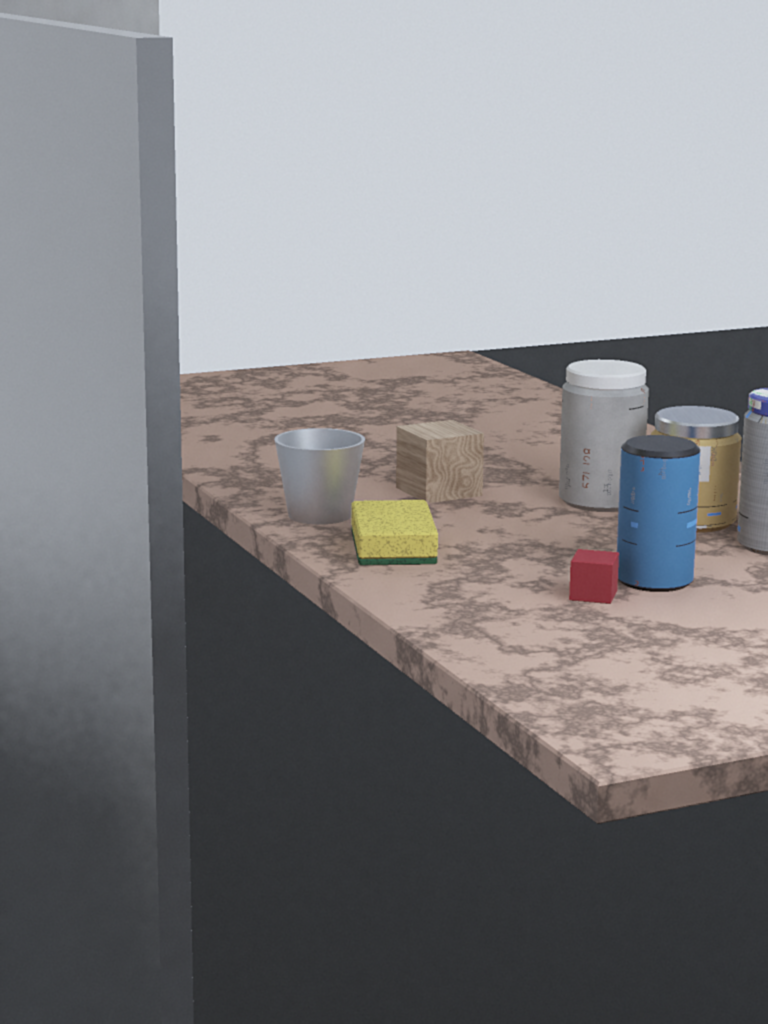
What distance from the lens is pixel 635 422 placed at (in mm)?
1879

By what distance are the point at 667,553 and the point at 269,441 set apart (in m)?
0.631

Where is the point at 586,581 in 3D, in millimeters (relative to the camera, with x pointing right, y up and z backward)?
(167, -57, -1634)

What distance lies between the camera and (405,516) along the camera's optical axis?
177.4 cm

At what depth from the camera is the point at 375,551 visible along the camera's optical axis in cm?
172.7

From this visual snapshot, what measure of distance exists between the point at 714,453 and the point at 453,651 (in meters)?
0.413

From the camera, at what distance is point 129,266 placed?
1079 millimetres

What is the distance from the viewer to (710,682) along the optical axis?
4.801 feet

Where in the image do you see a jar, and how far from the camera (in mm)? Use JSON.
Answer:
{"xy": [599, 429], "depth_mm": 1872}

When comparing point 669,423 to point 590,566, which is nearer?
point 590,566

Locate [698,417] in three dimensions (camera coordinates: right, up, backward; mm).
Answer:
(291, 87, -1831)

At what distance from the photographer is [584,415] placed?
187.4 centimetres

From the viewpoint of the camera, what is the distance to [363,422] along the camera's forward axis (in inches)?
88.45

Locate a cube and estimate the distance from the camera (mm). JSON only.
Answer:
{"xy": [439, 461], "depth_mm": 1920}

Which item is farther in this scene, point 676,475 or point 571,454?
point 571,454

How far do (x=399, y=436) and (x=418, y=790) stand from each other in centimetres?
141.1

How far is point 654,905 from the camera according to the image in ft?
9.449

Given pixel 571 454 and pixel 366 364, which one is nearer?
pixel 571 454

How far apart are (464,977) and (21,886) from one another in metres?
1.276
